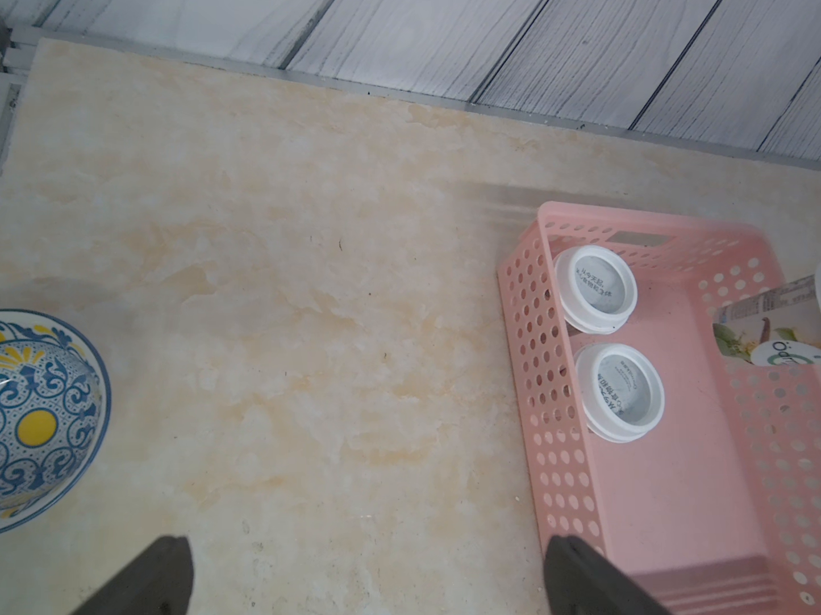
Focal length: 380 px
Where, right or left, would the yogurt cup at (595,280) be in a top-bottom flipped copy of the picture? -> right
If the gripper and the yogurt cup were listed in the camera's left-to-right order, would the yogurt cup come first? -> no
